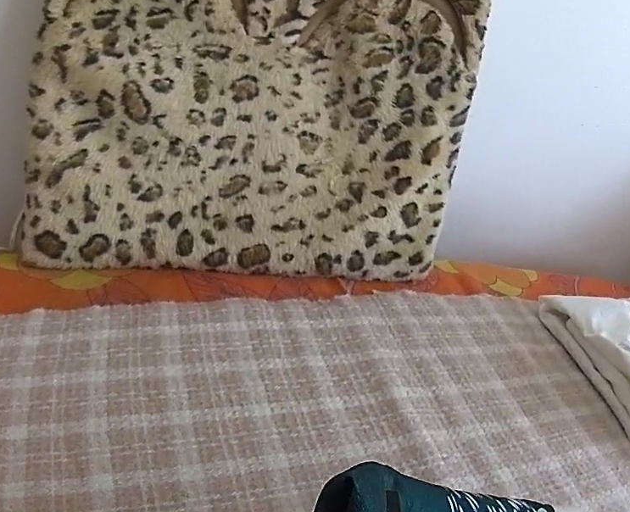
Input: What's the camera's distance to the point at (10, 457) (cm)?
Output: 22.8 centimetres
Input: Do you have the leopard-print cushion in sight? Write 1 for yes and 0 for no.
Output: 1
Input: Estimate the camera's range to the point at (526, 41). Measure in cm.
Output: 49.9 centimetres
